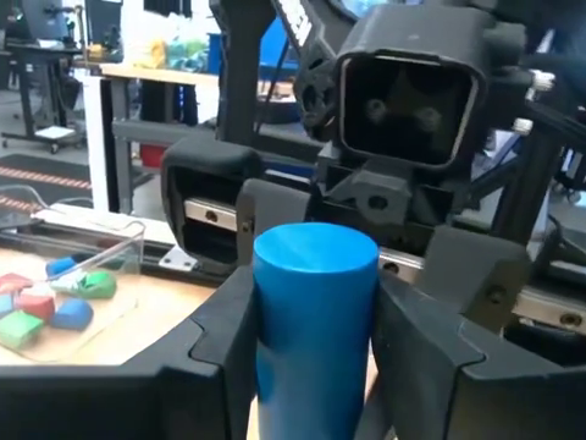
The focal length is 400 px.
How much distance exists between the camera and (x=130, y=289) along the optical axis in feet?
1.56

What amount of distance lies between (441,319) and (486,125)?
94 mm

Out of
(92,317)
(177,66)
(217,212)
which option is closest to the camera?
(217,212)

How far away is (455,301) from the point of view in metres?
0.12

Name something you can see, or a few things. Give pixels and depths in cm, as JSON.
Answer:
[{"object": "smooth blue cylinder", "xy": [316, 324], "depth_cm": 8.8}]

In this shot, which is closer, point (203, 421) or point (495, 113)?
point (203, 421)

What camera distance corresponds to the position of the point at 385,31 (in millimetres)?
134

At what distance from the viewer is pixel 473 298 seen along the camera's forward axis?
121 millimetres

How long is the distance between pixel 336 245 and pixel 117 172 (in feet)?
8.30

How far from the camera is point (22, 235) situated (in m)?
0.60

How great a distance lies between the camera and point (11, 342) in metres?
0.40

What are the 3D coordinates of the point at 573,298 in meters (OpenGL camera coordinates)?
(0.095, -0.027, -0.137)

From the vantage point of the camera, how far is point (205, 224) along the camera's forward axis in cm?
18.9

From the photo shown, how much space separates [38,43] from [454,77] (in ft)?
14.64

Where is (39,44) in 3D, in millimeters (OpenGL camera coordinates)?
(-2333, 1614, -3517)

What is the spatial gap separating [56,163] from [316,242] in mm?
3908

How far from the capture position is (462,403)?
0.06m

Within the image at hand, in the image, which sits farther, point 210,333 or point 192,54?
point 192,54
